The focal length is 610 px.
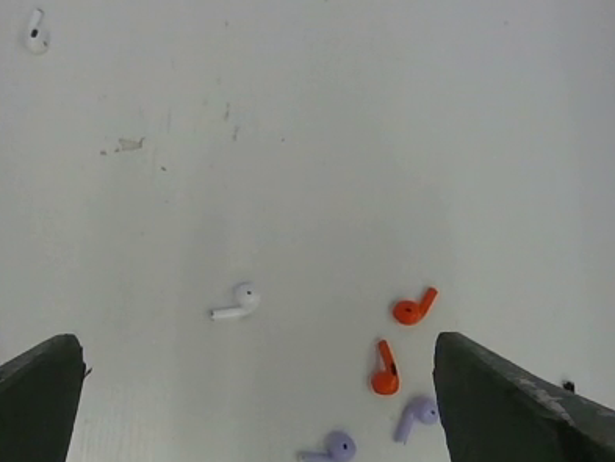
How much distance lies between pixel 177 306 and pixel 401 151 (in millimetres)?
178

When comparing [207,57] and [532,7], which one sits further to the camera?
[532,7]

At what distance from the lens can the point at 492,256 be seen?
403 mm

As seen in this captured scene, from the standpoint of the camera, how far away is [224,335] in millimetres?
360

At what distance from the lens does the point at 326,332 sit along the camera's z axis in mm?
370

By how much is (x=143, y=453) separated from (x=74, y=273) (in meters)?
0.113

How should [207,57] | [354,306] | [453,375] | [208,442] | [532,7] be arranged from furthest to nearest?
1. [532,7]
2. [207,57]
3. [354,306]
4. [208,442]
5. [453,375]

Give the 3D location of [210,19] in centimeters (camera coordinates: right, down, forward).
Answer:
(-6.6, -14.2, 41.8)

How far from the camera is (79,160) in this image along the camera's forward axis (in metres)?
0.375

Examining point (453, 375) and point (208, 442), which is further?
point (208, 442)

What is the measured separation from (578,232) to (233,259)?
0.752 ft

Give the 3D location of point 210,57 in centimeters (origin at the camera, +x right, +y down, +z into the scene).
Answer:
(-6.5, -11.5, 41.0)

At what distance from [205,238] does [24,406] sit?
0.880 feet

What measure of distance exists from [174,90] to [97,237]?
109 mm

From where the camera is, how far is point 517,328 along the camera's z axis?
1.284 feet

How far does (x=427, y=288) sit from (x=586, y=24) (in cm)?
23.8

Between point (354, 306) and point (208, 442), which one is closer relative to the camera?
point (208, 442)

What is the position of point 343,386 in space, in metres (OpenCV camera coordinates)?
(0.021, 0.093, 0.363)

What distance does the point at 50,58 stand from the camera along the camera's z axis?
1.284 ft

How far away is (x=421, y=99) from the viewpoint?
42.6 centimetres

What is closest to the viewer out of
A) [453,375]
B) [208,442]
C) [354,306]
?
[453,375]

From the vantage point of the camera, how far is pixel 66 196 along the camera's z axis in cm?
36.7

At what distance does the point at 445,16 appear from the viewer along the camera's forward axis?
0.448 meters
